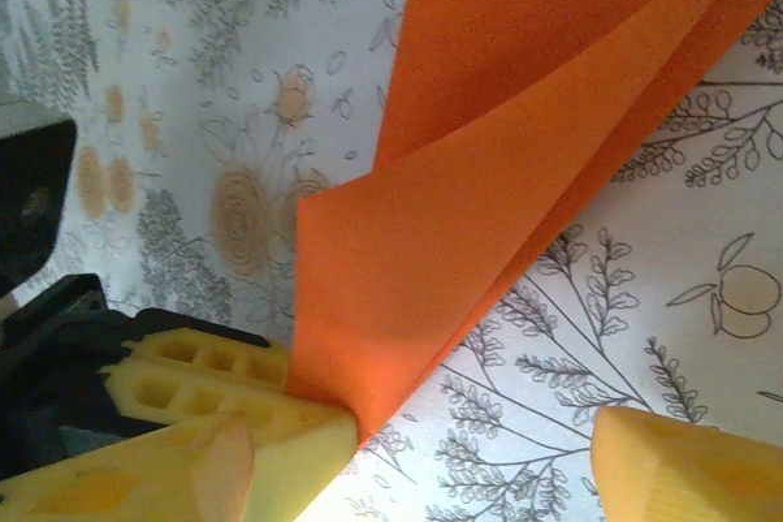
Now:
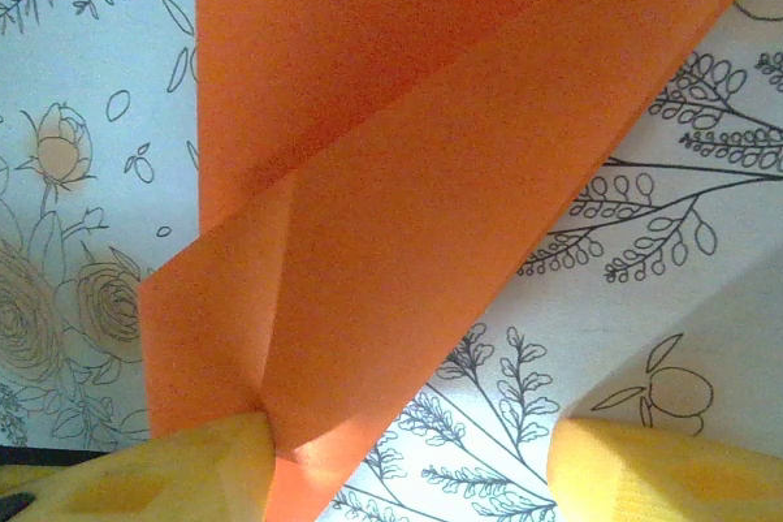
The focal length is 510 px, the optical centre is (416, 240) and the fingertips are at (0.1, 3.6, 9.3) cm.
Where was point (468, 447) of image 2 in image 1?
[558, 338]
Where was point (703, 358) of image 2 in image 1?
[771, 257]
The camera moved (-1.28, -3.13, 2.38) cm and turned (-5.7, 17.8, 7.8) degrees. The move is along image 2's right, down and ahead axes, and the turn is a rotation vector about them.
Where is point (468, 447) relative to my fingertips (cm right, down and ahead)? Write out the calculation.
Match in image 1: (558, 338)
Lens distortion: small
Without the rotation = (558, 338) rotated by (5.7, -17.8, -7.8) degrees = (404, 275)
Shift in y = 275 - 447 = -172 px
Pixels from centre = 275 - 240 = 35 px
Depth = (focal length × move down - pixels from centre × move ahead) / shift = (510 × (-3.13) - 35 × 2.38) / (-172) = (-1596.3 - 83.3) / (-172) = -1679.6 / (-172) = 9.8 cm
Right of the camera = (x - centre x) × depth / focal length = (468 - 416) × 9.8 / 510 = 1.0 cm
Down from the camera = (y - centre y) × depth / focal length = (447 - 240) × 9.8 / 510 = 4.0 cm
Offset = (right, down, depth) - fingertips = (1.0, 4.0, 9.8) - (0.1, 3.6, 9.3) = (0.9, 0.4, 0.5) cm
If I closed now, would that point be between the fingertips? yes
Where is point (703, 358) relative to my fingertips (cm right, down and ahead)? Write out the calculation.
Match in image 1: (771, 257)
Lens distortion: small
Without the rotation = (771, 257) rotated by (5.7, -17.8, -7.8) degrees = (570, 175)
Shift in y = 175 - 358 = -183 px
Pixels from centre = 175 - 240 = -65 px
Depth = (focal length × move down - pixels from centre × move ahead) / shift = (510 × (-3.13) - (-65) × 2.38) / (-183) = (-1596.3 - (-154.7)) / (-183) = -1441.6 / (-183) = 7.9 cm
Right of the camera = (x - centre x) × depth / focal length = (703 - 416) × 7.9 / 510 = 4.4 cm
Down from the camera = (y - centre y) × depth / focal length = (358 - 240) × 7.9 / 510 = 1.8 cm
Offset = (right, down, depth) - fingertips = (4.4, 1.8, 7.9) - (0.1, 3.6, 9.3) = (4.3, -1.8, -1.4) cm
If I closed now, would that point be between the fingertips? no
